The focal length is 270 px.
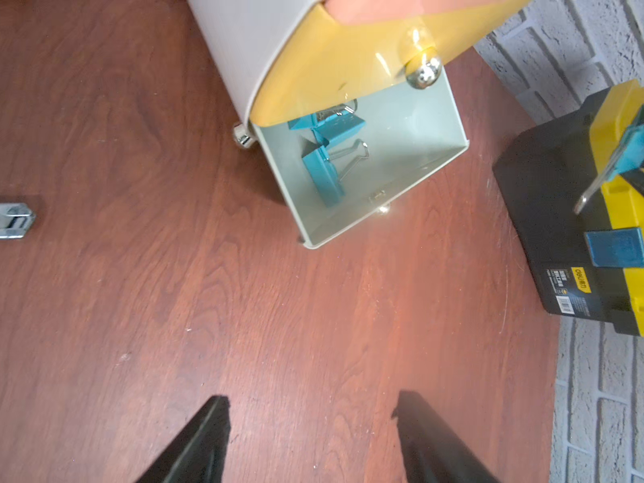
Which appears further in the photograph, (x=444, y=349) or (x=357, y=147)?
(x=444, y=349)

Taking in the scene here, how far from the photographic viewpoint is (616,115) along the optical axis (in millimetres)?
353

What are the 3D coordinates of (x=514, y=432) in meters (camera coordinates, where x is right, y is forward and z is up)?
(0.350, 0.490, -0.325)

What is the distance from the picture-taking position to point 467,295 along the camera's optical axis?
0.43 meters

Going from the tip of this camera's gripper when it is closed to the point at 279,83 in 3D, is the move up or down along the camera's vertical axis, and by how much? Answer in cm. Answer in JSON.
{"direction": "up", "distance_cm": 12.1}

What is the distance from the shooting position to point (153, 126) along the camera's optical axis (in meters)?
0.22

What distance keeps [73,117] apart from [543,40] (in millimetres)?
656

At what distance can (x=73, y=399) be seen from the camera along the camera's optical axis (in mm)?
183

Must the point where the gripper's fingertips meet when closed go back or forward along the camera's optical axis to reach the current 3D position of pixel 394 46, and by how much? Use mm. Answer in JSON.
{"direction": "forward", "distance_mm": 49}

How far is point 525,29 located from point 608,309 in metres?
0.46

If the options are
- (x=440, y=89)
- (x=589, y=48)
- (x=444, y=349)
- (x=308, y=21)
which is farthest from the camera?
(x=589, y=48)

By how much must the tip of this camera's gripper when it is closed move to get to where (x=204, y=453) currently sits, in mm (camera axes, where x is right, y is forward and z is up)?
(-28, -28, 3)

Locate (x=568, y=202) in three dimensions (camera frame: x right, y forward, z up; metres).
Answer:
(0.377, 0.421, 0.055)

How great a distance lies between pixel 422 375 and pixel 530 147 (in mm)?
379

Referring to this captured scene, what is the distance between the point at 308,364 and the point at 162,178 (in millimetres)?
213

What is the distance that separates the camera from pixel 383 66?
0.17 metres

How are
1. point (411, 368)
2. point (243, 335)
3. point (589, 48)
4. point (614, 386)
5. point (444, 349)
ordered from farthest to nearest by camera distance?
point (614, 386) → point (589, 48) → point (444, 349) → point (411, 368) → point (243, 335)

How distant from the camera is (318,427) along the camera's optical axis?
28.2cm

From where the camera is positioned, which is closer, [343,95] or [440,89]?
[343,95]

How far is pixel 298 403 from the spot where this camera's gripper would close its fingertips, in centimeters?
20.5

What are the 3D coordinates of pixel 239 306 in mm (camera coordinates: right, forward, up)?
(-76, 246, -56)

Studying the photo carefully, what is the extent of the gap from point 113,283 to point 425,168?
0.939ft

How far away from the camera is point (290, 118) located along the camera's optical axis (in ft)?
0.56

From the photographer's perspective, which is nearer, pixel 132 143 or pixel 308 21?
pixel 308 21

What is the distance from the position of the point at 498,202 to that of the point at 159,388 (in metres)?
0.56

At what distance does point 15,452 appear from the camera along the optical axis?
167 millimetres

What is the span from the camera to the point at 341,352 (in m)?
0.30
